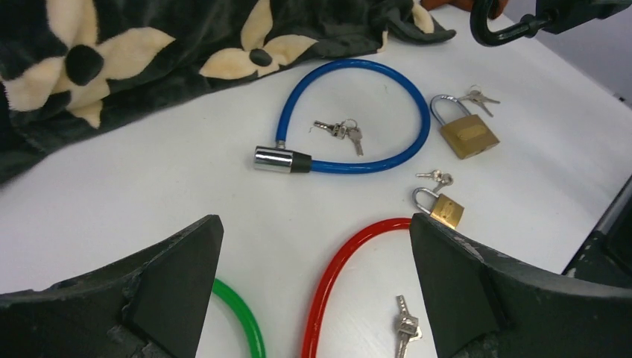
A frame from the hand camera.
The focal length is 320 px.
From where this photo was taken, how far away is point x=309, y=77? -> 41.8 cm
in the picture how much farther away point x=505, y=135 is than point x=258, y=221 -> 12.9 cm
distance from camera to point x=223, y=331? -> 26.8 cm
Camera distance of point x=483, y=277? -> 8.3 cm
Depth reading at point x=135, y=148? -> 33.4 cm
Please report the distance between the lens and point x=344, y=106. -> 41.9 cm
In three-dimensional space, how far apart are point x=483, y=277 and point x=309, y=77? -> 37.5 cm
